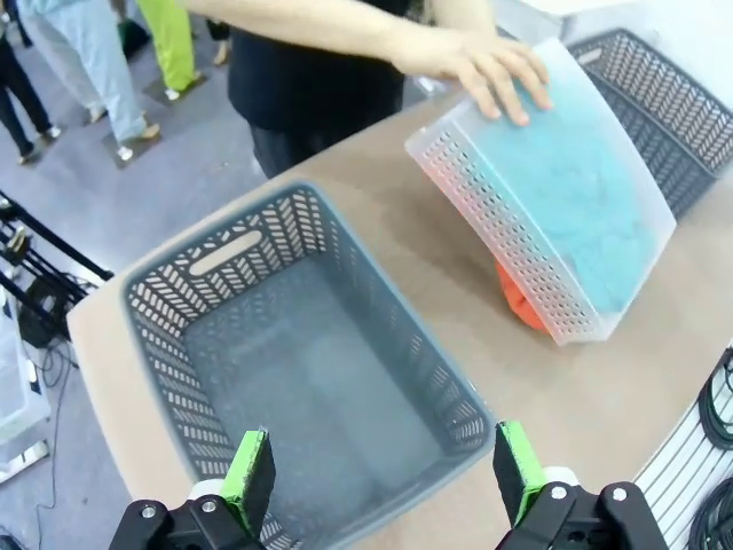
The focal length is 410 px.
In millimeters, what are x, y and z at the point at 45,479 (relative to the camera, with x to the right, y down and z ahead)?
(-1286, 732, 1140)

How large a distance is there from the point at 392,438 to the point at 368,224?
0.26 metres

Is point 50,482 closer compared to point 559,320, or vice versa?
point 559,320

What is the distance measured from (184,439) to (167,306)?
167 millimetres

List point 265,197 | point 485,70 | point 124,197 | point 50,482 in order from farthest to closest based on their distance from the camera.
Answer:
point 124,197 → point 50,482 → point 265,197 → point 485,70

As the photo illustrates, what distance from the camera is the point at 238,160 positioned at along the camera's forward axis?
67.06 inches

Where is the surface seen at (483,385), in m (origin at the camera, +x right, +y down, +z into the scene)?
(0.121, 0.100, 0.429)

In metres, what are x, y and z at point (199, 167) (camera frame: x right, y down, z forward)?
(-0.779, -0.567, 1.703)

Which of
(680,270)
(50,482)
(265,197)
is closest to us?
(265,197)

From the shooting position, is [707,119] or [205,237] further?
[707,119]

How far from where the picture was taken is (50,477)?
45.12 inches

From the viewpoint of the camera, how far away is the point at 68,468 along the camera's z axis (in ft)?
3.83

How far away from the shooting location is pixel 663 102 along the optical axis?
1.833 feet

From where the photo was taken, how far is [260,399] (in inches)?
16.74

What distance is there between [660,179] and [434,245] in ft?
1.16

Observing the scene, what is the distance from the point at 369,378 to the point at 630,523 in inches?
14.55

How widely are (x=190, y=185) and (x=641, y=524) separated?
188.6 cm

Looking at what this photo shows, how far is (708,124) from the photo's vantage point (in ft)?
1.63

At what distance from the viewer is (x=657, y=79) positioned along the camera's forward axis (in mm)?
537

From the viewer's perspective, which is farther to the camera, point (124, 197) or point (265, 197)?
point (124, 197)

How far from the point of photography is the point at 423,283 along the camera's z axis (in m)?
0.48

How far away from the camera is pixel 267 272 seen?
0.47 m

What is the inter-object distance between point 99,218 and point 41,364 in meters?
0.72
